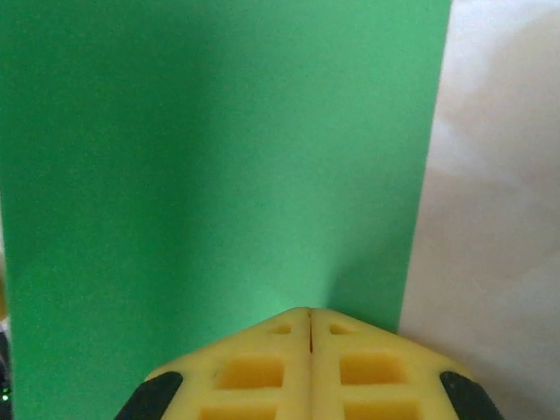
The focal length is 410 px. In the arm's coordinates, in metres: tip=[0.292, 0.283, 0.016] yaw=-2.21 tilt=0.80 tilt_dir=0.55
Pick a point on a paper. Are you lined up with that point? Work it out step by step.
Paper: pixel (215, 131)
Where the gripper would land, going straight down: (324, 321)
Offset right in the image: about -0.034 m
Offset up in the image: about 0.044 m
Image right, in the arm's axes = (cos(yaw), sin(yaw)) = (cos(-2.21), sin(-2.21)) = (-0.597, -0.803)
Image up, in the arm's axes = (-sin(yaw), cos(yaw)) = (0.803, -0.597)
Move = offset right * image right + offset up * image up = -0.034 * (-0.597, -0.803) + 0.044 * (0.803, -0.597) = (0.056, 0.001) m
Target = tip + move = (0.292, 0.283) + (0.056, 0.001) = (0.348, 0.284) m
Length of the move = sqrt(0.056^2 + 0.001^2) = 0.056 m
Lined up (within 0.02 m)? 0.056 >= 0.02, so no
